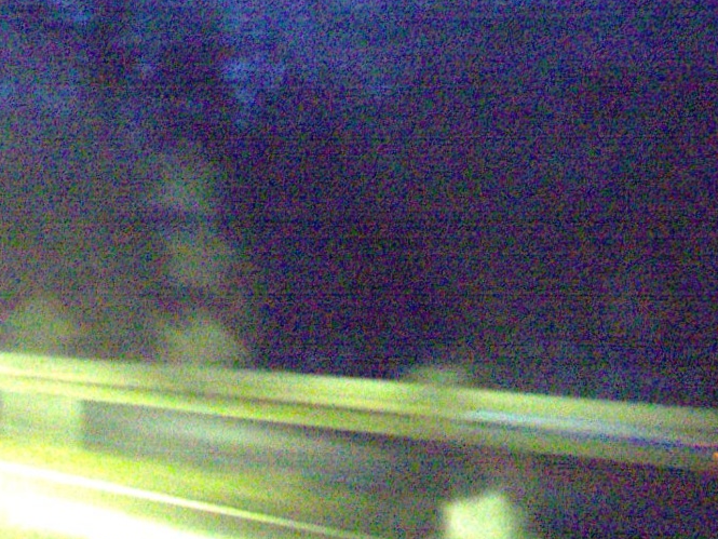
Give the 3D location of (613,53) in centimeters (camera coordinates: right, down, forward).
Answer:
(1011, -837, 4394)

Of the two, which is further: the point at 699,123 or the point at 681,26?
the point at 681,26

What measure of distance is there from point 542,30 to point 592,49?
154 inches

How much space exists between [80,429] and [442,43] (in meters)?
17.4

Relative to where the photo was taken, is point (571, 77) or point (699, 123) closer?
point (699, 123)

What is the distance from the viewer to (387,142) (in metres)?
44.8

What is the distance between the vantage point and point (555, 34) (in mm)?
38845

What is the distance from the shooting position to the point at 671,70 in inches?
1615

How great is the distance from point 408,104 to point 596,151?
876 cm

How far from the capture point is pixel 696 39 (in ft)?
116

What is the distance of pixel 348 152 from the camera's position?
43949 millimetres

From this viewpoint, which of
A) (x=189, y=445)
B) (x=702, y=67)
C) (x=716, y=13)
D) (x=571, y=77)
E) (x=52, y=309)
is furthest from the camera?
(x=52, y=309)

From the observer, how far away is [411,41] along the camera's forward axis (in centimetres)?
3931

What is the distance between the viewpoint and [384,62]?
35349 millimetres

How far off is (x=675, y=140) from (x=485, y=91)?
6623 millimetres

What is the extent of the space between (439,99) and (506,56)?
281cm

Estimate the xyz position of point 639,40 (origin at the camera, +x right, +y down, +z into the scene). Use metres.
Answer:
(9.31, -7.46, 36.92)

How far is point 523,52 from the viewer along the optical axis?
131 feet

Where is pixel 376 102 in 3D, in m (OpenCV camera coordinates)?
(0.62, -6.28, 41.61)

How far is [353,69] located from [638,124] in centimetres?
1008

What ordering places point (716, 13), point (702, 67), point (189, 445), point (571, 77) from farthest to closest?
point (571, 77) > point (716, 13) > point (702, 67) > point (189, 445)

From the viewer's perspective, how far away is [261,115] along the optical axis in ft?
156

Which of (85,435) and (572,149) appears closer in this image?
(85,435)
